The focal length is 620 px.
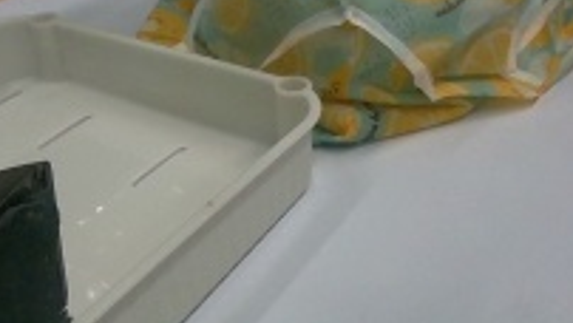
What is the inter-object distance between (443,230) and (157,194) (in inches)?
4.91

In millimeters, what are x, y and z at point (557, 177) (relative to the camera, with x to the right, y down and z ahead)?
(122, 7, 272)

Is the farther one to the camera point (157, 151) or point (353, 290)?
point (157, 151)

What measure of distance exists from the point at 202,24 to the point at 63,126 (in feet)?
0.293

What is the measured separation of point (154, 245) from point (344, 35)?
0.124 meters

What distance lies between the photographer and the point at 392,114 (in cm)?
30.6

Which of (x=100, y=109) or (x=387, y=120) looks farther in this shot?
(x=100, y=109)

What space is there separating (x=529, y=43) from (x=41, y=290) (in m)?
0.309

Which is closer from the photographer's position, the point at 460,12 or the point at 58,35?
the point at 460,12

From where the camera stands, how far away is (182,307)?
0.213m

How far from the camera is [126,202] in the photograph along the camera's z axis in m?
0.271

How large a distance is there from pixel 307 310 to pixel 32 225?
0.154 m

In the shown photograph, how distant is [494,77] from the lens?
317 mm

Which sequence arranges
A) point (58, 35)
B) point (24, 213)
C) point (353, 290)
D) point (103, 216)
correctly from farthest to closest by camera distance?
point (58, 35) → point (103, 216) → point (353, 290) → point (24, 213)

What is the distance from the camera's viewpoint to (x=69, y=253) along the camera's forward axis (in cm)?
24.8

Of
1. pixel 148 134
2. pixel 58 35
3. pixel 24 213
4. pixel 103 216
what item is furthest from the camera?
pixel 58 35

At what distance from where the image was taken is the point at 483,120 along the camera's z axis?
31.5 cm

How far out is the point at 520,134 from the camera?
301 mm

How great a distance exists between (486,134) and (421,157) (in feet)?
0.130

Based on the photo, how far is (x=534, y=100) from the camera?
326 mm

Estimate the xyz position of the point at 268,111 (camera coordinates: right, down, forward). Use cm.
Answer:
(-0.8, -2.3, 28.3)

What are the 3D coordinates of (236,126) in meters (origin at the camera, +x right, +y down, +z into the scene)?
(-0.024, -0.017, 0.299)

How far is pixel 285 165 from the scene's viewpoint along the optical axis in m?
0.246
